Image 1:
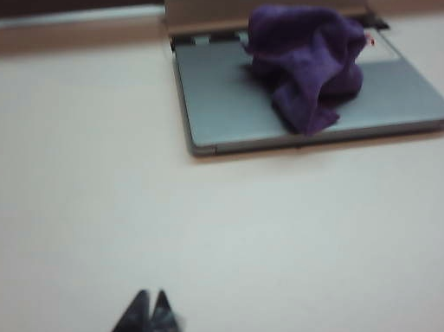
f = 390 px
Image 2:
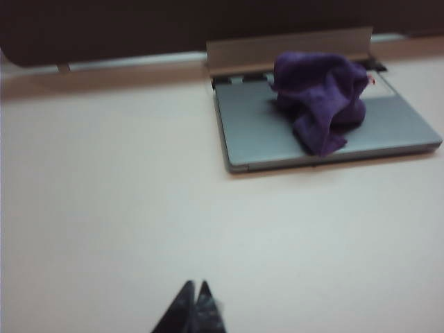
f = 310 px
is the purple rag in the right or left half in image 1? right
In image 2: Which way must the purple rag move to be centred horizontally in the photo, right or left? left
